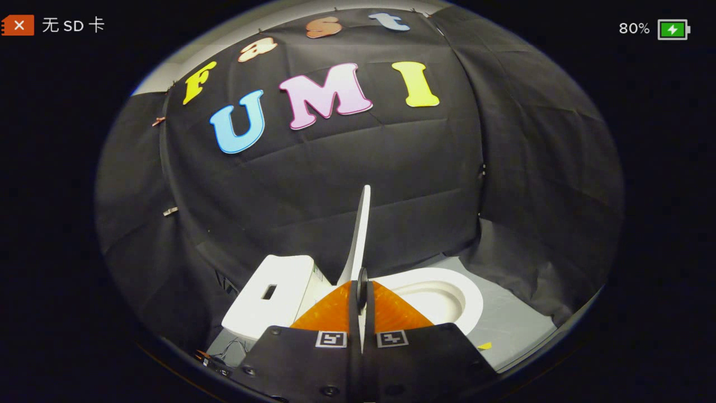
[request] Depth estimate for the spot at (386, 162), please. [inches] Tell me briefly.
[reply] 32.0 inches from the camera.
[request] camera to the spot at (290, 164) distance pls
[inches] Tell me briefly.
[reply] Approximately 30.6 inches.
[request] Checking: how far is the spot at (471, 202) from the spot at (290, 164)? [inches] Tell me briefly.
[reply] 41.2 inches or so.
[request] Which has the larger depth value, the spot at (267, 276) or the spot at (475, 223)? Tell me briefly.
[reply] It's the spot at (475, 223).
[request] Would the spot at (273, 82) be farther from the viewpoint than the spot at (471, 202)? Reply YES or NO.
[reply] NO
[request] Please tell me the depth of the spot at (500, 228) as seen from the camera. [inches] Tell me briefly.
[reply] Approximately 34.2 inches.
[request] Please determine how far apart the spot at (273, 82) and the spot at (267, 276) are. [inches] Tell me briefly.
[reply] 38.3 inches or so.
